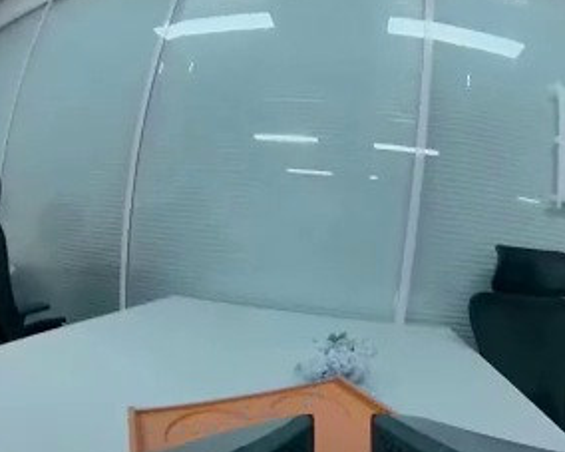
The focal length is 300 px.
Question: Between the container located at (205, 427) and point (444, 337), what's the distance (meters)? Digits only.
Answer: 0.861

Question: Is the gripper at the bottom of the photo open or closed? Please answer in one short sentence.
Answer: The gripper is open.

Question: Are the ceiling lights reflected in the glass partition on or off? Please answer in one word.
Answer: On

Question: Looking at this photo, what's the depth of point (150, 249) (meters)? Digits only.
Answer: 1.318

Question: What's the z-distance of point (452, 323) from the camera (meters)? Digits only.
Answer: 0.966

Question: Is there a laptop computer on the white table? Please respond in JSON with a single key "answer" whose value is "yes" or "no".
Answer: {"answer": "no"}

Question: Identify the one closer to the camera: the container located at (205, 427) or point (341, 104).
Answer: container located at (205, 427)

